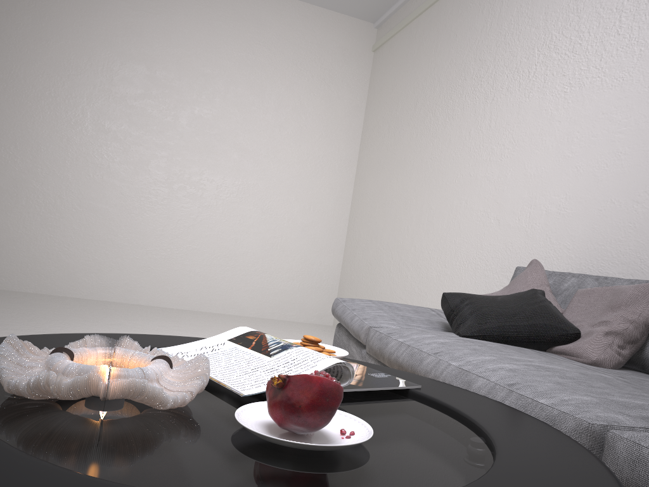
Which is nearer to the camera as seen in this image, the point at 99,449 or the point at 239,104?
the point at 99,449

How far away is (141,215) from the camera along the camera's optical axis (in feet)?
17.0

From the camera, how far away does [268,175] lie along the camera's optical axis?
5.59 metres

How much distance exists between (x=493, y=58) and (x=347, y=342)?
2.40 meters

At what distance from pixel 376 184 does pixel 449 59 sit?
4.62 ft

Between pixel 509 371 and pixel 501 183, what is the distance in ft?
7.21

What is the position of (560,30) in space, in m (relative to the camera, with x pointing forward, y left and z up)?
(3.10, -1.18, 1.18)

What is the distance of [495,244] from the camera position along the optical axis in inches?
132

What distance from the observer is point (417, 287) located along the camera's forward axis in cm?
420

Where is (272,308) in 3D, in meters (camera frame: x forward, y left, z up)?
(5.63, 0.74, -0.65)

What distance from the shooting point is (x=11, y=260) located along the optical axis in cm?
485

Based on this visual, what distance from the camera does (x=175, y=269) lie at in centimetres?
531

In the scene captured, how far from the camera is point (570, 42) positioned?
9.85ft

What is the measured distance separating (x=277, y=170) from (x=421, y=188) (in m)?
1.80

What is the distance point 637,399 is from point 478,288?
2230 mm

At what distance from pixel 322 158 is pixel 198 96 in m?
1.35

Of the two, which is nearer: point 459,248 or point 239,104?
point 459,248

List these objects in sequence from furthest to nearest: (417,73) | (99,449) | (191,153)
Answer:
(191,153), (417,73), (99,449)

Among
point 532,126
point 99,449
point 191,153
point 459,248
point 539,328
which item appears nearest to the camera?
point 99,449

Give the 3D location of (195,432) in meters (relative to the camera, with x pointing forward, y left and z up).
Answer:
(0.62, 0.17, -0.21)

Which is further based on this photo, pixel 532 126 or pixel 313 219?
pixel 313 219

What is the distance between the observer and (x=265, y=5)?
219 inches

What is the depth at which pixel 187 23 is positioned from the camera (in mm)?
5306
